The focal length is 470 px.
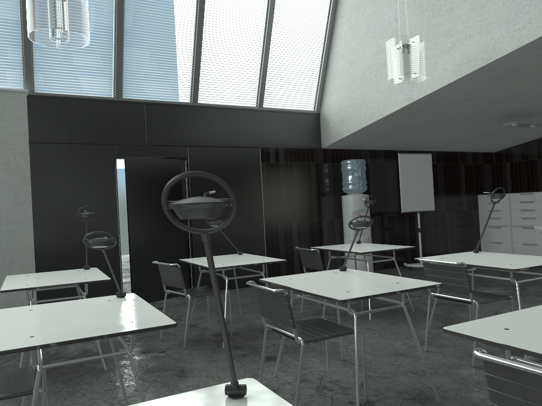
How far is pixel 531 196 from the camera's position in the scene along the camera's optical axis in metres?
7.89

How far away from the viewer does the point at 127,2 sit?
5647 millimetres

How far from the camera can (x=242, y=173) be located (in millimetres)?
6620

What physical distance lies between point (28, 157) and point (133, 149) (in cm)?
121

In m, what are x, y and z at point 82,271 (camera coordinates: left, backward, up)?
(1.56, -3.89, -0.57)

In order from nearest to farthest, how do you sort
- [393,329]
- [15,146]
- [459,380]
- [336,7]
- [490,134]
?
[459,380], [393,329], [15,146], [336,7], [490,134]

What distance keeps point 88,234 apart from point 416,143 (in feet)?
21.3

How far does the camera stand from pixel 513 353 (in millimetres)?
3341

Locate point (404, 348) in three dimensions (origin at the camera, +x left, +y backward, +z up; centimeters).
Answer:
(-102, -359, -111)

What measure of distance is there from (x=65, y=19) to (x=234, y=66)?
3.77 meters

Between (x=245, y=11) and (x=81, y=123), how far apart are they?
263 cm

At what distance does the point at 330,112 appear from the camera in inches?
277

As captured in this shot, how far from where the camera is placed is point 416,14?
18.1 feet

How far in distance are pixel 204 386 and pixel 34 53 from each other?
436 cm

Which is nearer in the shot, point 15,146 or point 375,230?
point 15,146

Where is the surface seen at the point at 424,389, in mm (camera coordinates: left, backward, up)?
(-912, -2794, -1114)

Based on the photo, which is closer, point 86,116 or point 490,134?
point 86,116

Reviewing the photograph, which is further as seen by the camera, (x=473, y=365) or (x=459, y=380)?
(x=473, y=365)

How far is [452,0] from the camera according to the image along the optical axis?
199 inches

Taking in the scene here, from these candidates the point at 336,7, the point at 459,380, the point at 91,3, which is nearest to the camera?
the point at 459,380

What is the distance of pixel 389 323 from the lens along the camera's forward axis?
4329 millimetres

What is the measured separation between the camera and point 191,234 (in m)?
6.26

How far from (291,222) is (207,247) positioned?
600 cm
